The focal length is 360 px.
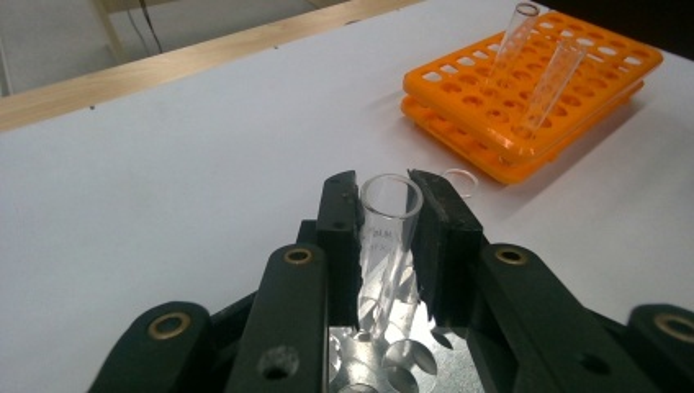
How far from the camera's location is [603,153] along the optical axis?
312 mm

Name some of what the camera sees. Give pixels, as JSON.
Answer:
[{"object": "small clear ring", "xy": [459, 179]}, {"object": "metal rack", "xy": [410, 362]}, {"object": "clear test tube", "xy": [390, 215]}]

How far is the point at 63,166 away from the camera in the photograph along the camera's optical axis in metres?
0.275

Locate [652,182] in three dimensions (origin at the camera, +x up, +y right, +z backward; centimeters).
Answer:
(1.1, 25.3, -28.9)

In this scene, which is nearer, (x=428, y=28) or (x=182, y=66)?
(x=182, y=66)

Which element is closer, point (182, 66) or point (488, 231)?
point (488, 231)

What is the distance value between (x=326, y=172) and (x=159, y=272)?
13.6 centimetres

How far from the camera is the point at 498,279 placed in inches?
2.60

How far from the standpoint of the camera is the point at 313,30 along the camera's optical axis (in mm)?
489

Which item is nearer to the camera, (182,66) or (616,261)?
(616,261)

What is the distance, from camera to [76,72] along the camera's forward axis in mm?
1603

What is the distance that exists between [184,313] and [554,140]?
26.7 centimetres

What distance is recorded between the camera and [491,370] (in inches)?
2.67

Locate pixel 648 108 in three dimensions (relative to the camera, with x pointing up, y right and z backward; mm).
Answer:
(89, 310, -359)

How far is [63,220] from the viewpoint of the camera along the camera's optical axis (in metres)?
0.242

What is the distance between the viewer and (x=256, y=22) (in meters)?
1.878

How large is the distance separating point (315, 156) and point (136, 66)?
27.7cm

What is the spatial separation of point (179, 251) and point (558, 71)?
25.8 cm
